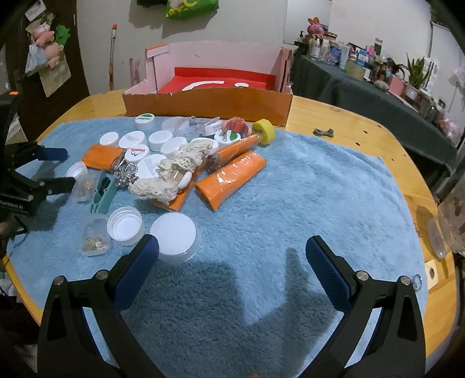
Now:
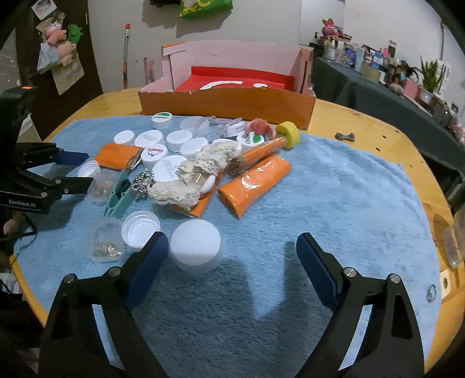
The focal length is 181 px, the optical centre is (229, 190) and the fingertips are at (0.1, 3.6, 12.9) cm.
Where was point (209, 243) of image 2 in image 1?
[185, 234]
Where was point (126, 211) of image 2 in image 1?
[110, 207]
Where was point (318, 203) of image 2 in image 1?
[293, 195]
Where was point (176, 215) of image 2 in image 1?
[157, 209]
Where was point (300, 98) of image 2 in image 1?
[277, 96]
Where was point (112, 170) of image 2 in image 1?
[97, 170]
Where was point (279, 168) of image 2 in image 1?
[254, 163]
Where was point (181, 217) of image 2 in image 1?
[161, 211]
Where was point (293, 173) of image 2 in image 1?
[268, 168]
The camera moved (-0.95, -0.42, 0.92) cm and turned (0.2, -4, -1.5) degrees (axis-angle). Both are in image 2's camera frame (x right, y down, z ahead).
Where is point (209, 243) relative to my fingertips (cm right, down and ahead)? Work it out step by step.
Same point in image 1: (185, 234)
Lens distortion: too large to triangulate
Depth ≈ 10.8 cm
Right of the camera = (x − centre x) × depth ÷ focal length = (209 − 229) × 10.8 ÷ 181 = -1.2 cm
Down from the camera = (y − centre y) × depth ÷ focal length = (243 − 190) × 10.8 ÷ 181 = 3.2 cm
Offset = (right, down, depth) − fingertips = (-1.2, 3.2, 10.8) − (0.1, 3.6, 12.9) = (-1.3, -0.4, -2.1) cm
Between the fingers? yes
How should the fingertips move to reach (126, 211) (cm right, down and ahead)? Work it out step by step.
Same point in image 1: (110, 207)
Lens distortion: too large to triangulate
Depth ≈ 14.5 cm
Right of the camera ≈ -9.4 cm
Down from the camera ≈ 1.9 cm
Offset = (right, down, depth) − fingertips = (-9.4, 1.9, 14.5) − (0.1, 3.6, 12.9) = (-9.5, -1.7, 1.6) cm
Between the fingers? no
